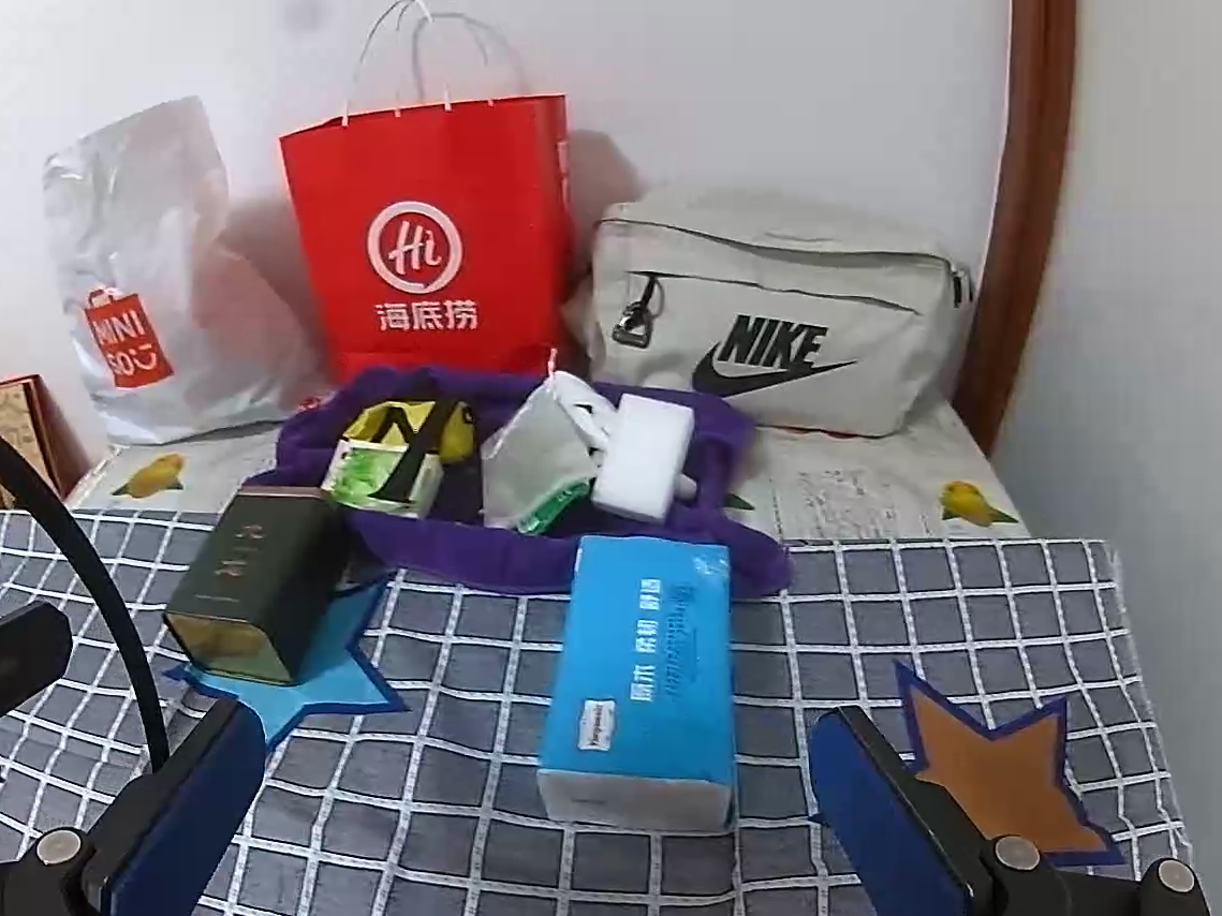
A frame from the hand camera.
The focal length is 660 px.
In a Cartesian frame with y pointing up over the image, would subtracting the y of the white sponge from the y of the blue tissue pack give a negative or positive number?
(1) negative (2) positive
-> 1
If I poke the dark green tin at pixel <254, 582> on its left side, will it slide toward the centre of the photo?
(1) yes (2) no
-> 1
